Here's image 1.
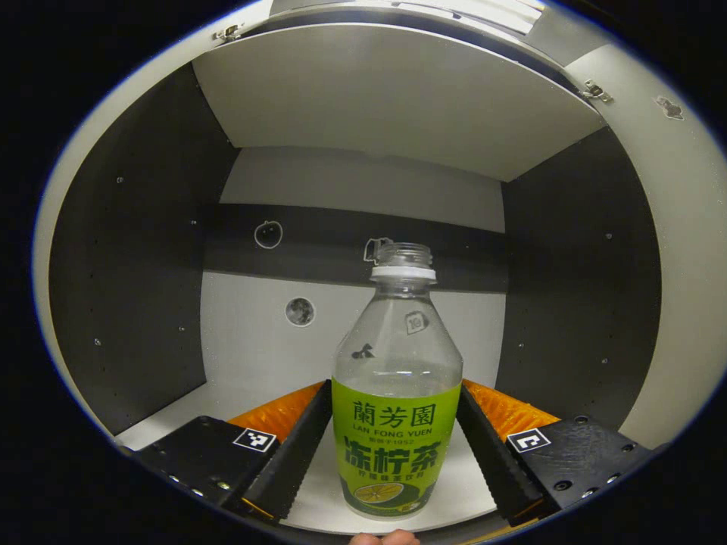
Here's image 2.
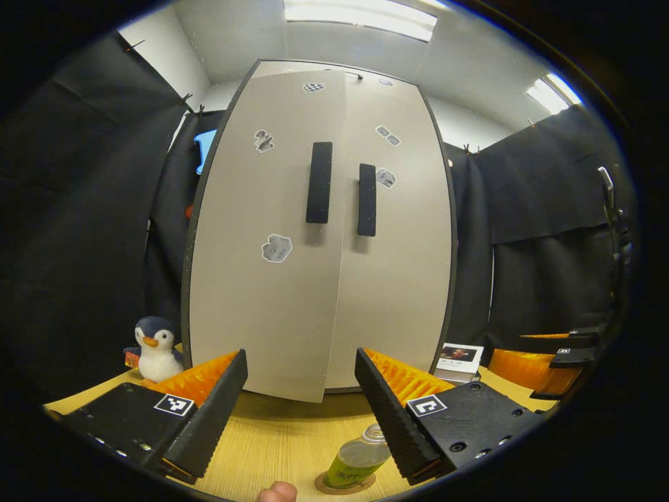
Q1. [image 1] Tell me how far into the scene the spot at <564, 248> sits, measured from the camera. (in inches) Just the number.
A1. 8.9

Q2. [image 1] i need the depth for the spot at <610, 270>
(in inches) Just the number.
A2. 6.0

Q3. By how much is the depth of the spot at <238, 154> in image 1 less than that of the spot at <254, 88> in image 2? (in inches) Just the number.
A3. 3.1

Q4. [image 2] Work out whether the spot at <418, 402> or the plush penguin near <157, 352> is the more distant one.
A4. plush penguin near <157, 352>

